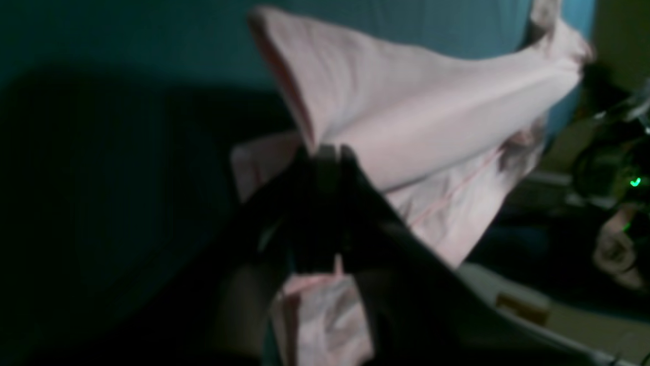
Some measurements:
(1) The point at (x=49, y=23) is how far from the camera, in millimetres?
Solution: roughly 89 millimetres
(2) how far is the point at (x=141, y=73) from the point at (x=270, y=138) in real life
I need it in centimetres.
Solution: roughly 6 centimetres
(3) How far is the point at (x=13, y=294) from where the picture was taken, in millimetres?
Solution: roughly 96 millimetres
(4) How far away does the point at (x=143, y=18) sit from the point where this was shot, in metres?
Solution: roughly 0.11 metres
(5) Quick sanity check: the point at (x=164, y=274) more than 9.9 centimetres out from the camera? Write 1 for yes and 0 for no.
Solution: 1
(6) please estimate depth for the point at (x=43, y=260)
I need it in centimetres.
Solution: roughly 10 centimetres
